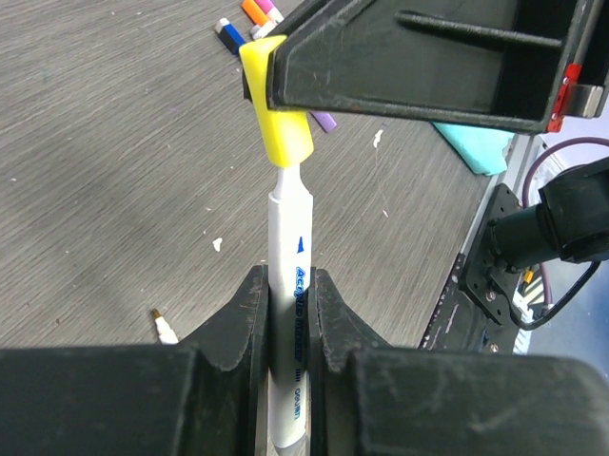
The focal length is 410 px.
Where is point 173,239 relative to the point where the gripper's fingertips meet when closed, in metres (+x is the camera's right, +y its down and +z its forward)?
(-0.082, -0.011, 0.128)

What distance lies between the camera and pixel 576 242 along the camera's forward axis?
1.307 feet

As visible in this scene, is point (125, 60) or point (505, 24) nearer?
point (505, 24)

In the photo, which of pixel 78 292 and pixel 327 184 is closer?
pixel 78 292

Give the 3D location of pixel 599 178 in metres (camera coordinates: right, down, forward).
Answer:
(0.273, -0.046, 0.386)

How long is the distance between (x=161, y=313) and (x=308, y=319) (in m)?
0.19

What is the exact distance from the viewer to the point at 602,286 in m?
0.62

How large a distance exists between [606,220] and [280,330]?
0.38 metres

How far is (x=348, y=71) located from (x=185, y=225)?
0.21 m

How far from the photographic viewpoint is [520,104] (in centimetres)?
11.8

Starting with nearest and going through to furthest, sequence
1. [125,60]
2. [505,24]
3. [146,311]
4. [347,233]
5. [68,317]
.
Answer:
[505,24] < [68,317] < [146,311] < [125,60] < [347,233]

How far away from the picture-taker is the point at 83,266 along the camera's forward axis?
23.9 centimetres

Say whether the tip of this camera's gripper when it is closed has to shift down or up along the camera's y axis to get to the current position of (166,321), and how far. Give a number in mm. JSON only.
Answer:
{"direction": "down", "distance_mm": 40}

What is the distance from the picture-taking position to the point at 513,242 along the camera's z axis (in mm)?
457

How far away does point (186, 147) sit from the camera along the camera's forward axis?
309mm

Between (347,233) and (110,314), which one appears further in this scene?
(347,233)

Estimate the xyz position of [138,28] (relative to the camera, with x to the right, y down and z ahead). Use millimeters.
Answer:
(-133, -161, 324)

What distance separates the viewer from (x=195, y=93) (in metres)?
0.33

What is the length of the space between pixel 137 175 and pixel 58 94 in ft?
0.24

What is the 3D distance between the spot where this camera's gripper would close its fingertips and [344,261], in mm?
212

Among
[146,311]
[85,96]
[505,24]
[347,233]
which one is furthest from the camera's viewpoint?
[347,233]

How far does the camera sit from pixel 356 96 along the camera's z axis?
0.10 m

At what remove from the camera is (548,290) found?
1.695 ft

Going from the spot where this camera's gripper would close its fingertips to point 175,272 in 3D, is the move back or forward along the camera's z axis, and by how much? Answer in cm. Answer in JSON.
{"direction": "forward", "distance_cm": 12.1}

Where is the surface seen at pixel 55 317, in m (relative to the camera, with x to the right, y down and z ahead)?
(-0.139, 0.050, 0.222)

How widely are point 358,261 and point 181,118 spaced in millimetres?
190

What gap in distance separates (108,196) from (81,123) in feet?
0.18
